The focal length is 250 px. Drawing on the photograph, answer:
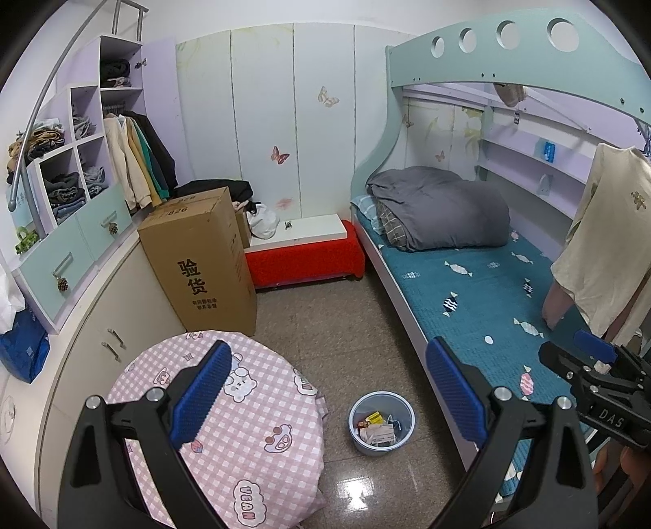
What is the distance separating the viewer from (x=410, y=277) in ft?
3.85

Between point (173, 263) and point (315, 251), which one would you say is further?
point (315, 251)

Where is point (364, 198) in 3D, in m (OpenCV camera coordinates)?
(0.261, -0.520, 1.713)

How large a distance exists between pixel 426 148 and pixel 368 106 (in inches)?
22.02

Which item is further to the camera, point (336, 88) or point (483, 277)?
point (336, 88)

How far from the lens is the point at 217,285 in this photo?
1.21 metres

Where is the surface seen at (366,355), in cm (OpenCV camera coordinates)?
(21.5, 46.2, 132.6)

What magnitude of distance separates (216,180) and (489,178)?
2.16m

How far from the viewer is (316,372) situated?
1254mm

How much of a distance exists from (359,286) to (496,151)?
160.1cm

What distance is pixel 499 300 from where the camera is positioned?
99.1cm

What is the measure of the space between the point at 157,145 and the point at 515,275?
224.0 centimetres

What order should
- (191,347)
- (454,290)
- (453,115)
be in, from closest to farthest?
(191,347) < (454,290) < (453,115)

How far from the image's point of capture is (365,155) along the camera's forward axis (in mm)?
1629

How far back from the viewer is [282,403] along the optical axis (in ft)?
1.46

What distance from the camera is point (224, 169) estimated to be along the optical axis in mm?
1511

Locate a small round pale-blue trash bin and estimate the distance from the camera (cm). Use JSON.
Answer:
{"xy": [382, 423], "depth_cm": 91.2}

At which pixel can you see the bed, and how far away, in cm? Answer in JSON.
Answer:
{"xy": [480, 301], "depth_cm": 100.5}

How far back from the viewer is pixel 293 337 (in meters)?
1.46
